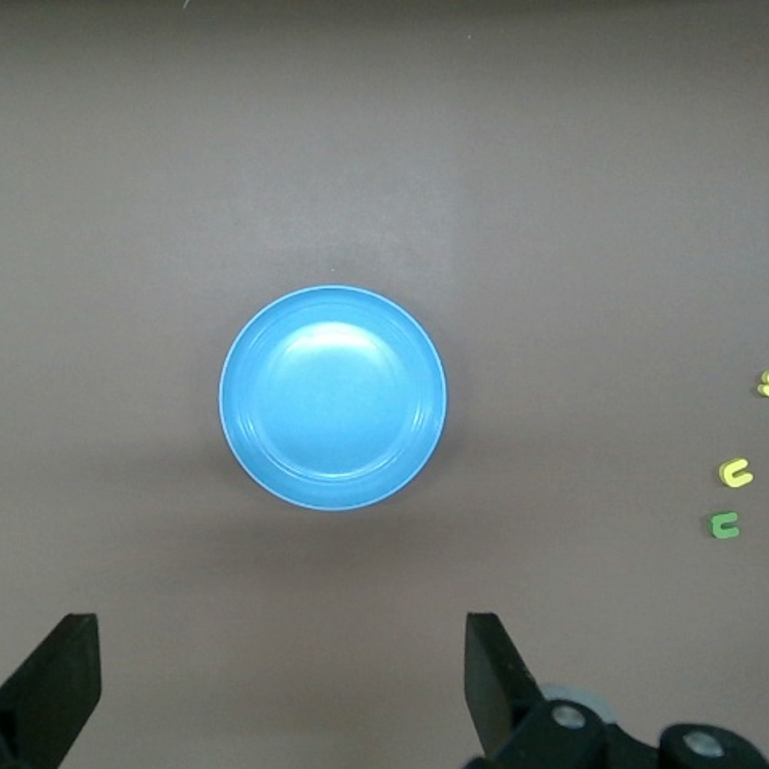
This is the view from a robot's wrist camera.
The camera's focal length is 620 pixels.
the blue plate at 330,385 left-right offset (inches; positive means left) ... -0.6
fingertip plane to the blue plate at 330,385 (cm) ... 39.9
